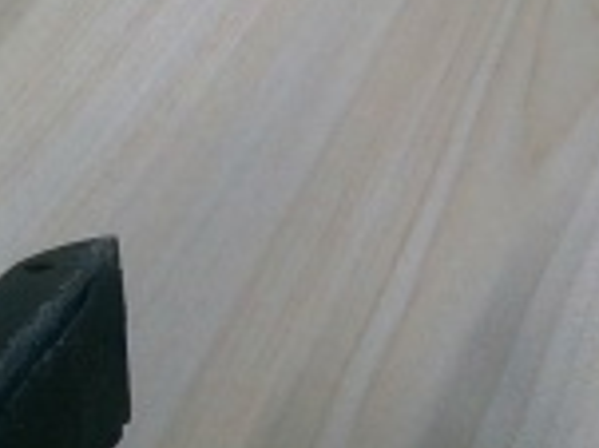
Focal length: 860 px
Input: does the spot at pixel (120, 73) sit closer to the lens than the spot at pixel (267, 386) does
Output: No.
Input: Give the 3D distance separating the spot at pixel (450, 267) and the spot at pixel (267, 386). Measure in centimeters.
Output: About 3.9 cm.
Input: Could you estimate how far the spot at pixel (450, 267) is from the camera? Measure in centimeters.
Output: About 15.4 cm.
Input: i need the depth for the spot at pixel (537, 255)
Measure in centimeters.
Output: About 15.6 cm.
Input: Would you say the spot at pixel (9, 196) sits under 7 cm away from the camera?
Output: No.
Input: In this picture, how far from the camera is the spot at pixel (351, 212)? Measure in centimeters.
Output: About 15.8 cm.
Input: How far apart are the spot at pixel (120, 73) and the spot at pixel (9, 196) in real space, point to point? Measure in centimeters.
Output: About 3.2 cm.
